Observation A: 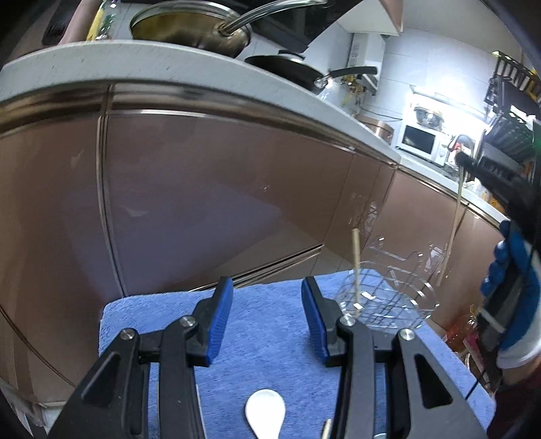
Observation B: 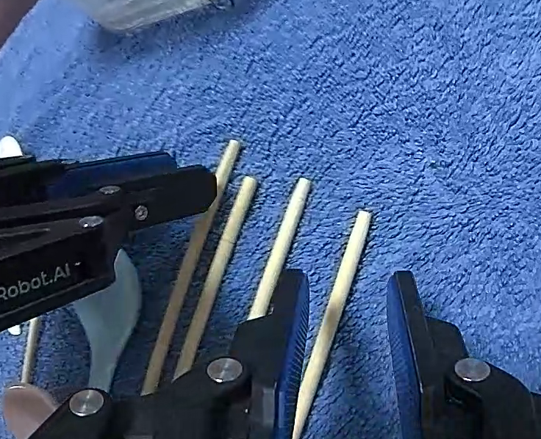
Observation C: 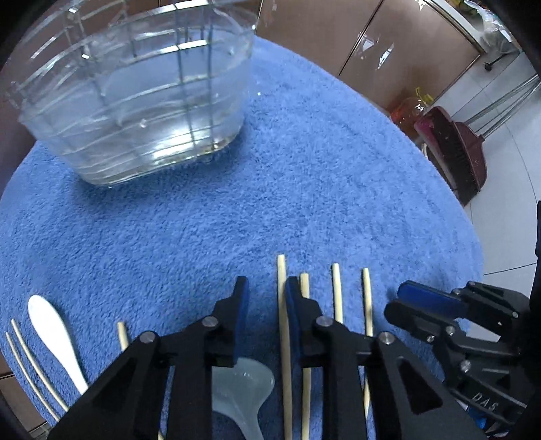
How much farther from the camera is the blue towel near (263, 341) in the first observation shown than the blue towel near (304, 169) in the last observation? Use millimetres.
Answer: 89
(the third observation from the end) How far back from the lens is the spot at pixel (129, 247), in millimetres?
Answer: 233
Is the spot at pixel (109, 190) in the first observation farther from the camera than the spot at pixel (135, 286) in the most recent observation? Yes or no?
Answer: Yes.
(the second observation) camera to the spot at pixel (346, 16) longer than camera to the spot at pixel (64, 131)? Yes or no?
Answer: No.
